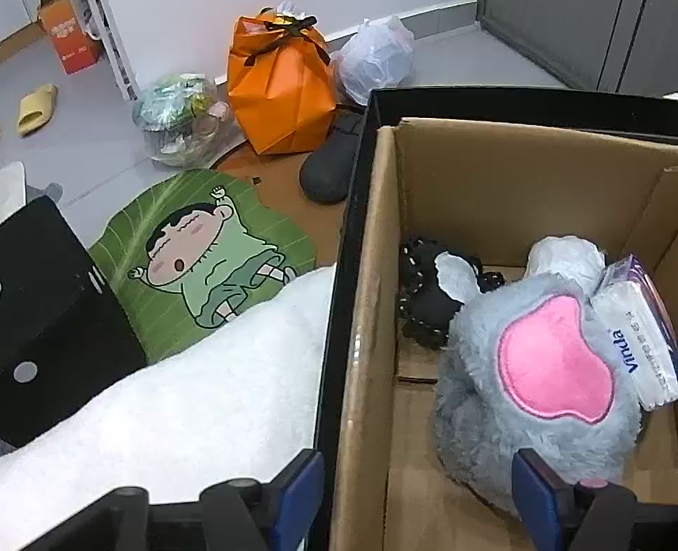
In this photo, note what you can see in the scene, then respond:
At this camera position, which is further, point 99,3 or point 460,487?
point 99,3

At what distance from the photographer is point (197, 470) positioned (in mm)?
233

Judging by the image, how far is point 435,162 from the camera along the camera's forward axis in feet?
0.723

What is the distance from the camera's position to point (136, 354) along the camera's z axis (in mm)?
770

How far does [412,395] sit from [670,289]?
5.70 inches

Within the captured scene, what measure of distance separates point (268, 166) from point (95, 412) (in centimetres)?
81.5

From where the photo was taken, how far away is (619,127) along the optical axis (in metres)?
0.318

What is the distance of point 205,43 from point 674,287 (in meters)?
1.073

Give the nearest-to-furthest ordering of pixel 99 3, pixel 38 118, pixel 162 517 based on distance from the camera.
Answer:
1. pixel 162 517
2. pixel 99 3
3. pixel 38 118

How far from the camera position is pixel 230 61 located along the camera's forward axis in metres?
0.931

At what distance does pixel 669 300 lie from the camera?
0.228 metres

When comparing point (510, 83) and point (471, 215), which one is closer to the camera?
point (471, 215)

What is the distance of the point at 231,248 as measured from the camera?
90.6cm

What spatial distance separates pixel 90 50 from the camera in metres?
1.399

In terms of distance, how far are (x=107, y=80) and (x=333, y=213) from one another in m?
0.936

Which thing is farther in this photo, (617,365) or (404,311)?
(404,311)

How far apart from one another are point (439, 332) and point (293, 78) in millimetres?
817

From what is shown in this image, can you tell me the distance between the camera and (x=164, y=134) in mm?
970

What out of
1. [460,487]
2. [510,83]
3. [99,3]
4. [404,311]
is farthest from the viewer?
[510,83]

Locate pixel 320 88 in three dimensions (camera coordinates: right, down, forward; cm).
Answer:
(-4.4, -36.0, 95.8)

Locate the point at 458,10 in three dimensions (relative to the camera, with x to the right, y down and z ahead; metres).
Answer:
(0.297, -0.736, 1.267)

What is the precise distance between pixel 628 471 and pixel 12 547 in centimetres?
32.1

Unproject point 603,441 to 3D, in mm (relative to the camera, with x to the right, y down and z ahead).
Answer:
(90, 56, 155)
